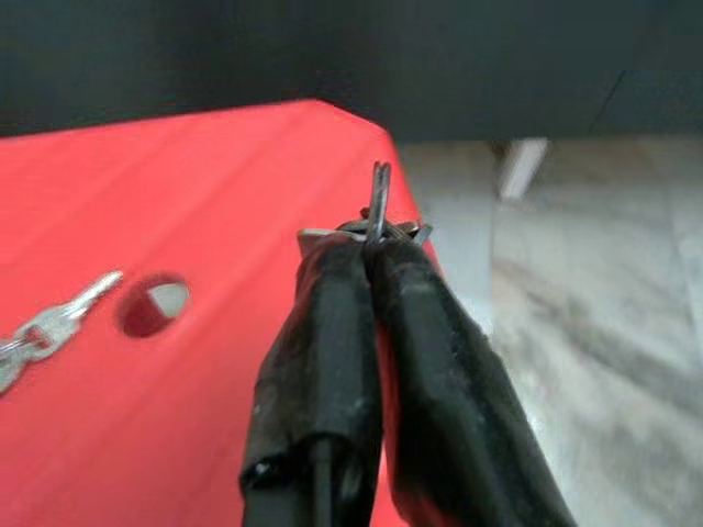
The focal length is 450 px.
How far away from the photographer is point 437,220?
0.760 metres

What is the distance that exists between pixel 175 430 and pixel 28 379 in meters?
0.062

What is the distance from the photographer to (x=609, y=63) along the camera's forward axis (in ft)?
1.524

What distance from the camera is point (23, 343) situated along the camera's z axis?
17.2cm

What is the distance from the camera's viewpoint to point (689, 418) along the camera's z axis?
0.567m

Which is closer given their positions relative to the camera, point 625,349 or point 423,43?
point 423,43

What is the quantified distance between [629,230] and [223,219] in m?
0.771

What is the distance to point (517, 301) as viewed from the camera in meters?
0.665

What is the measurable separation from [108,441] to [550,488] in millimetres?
151

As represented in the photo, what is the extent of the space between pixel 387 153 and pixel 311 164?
0.042 metres

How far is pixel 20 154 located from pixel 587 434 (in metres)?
0.642

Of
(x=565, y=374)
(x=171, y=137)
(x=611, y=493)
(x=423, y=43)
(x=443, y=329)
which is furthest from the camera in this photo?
(x=565, y=374)

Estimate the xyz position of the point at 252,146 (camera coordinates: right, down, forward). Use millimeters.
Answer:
(-52, -60, 237)

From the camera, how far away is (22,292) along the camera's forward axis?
0.187m

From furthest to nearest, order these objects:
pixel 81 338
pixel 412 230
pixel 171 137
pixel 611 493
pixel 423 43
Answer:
1. pixel 611 493
2. pixel 423 43
3. pixel 171 137
4. pixel 81 338
5. pixel 412 230

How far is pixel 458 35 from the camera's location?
0.430 m

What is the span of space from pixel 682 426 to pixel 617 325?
0.146 m

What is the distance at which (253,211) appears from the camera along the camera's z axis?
211 millimetres

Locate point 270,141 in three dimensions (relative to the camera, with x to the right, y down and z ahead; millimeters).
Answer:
(-42, -64, 239)

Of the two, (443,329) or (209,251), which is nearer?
(443,329)

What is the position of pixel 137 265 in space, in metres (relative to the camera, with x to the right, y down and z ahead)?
(-0.093, 0.003, 0.194)

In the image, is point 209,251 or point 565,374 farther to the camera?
point 565,374

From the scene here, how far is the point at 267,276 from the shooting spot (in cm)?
19.0
